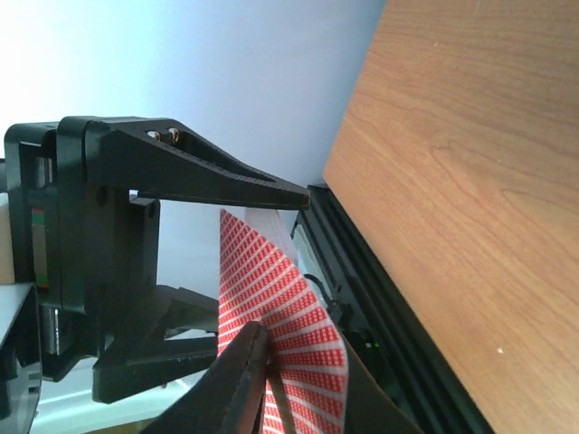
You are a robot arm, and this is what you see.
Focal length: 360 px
[INFO] pixel 118,300 vs pixel 232,112 nearer: pixel 118,300
[INFO] pixel 547,95 vs pixel 310,275 nearer: pixel 547,95
[INFO] pixel 557,138 vs pixel 242,19 nearer: pixel 557,138
[INFO] Distance (pixel 118,300, pixel 531,356) (centimetres): 22.1
[INFO] pixel 232,112 / pixel 557,138 distance (centimetres): 39.0
[INFO] direct distance pixel 310,275–pixel 547,95 (centimetres): 29.0
[INFO] depth at pixel 531,356 (centimetres): 20.0
